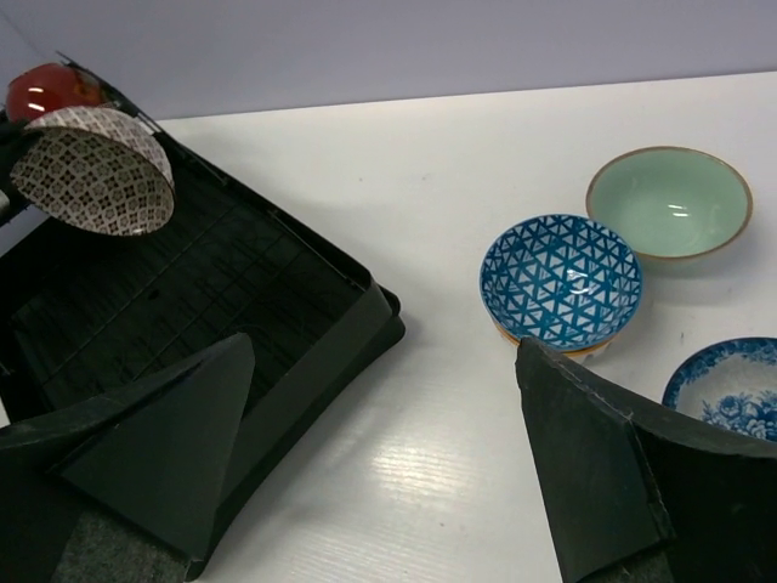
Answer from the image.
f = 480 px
the blue-and-white triangle-patterned ceramic bowl at <560, 276> offset from gripper (L/R): 14.3 cm right.
lateral gap to the blue-and-white floral bowl at <724, 388>: 22.1 cm right.
fingertip plane to the blue-and-white triangle-patterned ceramic bowl at <560, 276>: 19.0 cm.
